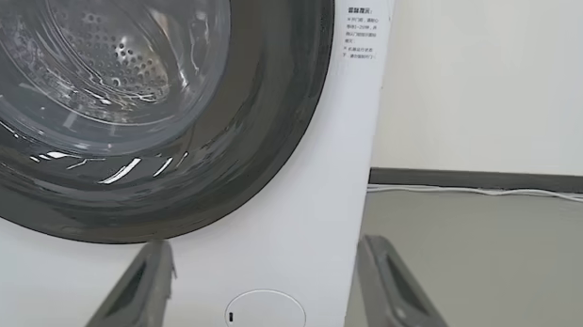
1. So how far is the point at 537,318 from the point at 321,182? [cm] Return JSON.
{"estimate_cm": 46.9}
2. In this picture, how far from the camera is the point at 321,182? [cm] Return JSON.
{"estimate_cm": 54.4}
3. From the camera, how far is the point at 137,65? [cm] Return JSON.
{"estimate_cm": 51.9}
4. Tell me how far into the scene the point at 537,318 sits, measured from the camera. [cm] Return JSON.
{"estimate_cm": 74.6}
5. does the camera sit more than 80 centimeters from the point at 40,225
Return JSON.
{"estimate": false}
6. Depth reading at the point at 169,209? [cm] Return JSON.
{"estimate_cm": 52.7}
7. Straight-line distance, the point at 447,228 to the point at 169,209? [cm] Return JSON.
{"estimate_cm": 65.0}
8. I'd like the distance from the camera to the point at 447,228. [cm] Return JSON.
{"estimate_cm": 97.5}
